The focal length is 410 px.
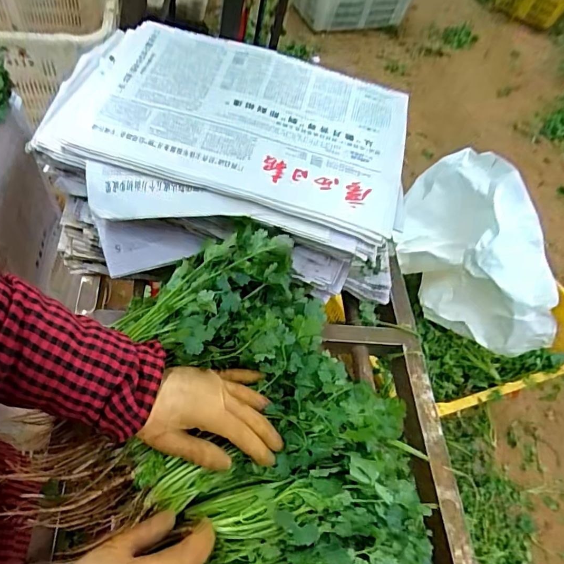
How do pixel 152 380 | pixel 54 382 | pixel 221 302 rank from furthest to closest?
pixel 221 302, pixel 152 380, pixel 54 382

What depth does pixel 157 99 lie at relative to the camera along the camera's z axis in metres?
0.531

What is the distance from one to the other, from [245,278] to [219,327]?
0.066 m

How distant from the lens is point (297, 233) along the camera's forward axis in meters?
0.490

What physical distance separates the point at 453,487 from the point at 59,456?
0.426 meters

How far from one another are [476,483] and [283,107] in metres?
1.288

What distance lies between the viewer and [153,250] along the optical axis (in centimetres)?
50.3

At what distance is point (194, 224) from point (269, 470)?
30.0 centimetres

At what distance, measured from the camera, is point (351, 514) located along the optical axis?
0.348 meters

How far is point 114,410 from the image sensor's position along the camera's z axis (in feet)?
1.097

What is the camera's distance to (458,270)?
1.212m

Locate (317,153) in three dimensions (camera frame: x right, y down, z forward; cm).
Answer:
(3.4, -15.0, 55.0)

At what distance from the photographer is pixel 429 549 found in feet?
1.321

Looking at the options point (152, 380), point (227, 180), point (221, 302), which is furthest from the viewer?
point (227, 180)

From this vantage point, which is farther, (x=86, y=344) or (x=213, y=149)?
(x=213, y=149)

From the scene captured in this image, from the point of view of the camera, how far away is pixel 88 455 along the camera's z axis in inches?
14.59

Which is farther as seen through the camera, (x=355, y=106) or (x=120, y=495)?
(x=355, y=106)

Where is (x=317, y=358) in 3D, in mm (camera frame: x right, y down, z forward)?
(33, 84, 443)

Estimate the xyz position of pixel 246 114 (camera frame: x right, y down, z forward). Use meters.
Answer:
(-0.052, -0.202, 0.554)

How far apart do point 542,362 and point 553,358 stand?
3.3 cm

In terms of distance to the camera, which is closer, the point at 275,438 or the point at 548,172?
the point at 275,438

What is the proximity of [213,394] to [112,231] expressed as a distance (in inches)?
10.11

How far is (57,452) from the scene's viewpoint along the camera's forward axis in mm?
370
